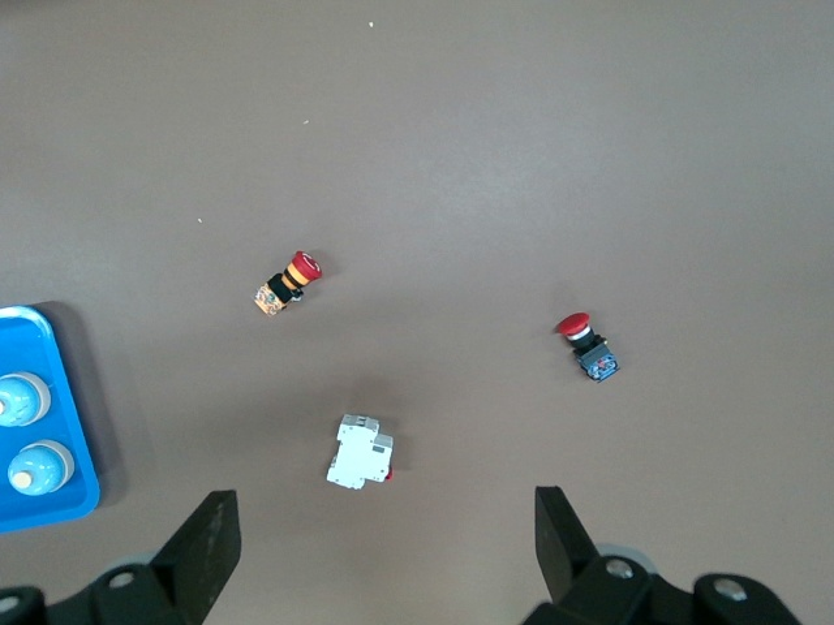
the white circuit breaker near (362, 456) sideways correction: Left by 5.2 cm.
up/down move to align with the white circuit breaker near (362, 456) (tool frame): Down by 15.3 cm.
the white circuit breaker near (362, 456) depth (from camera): 58.6 cm.
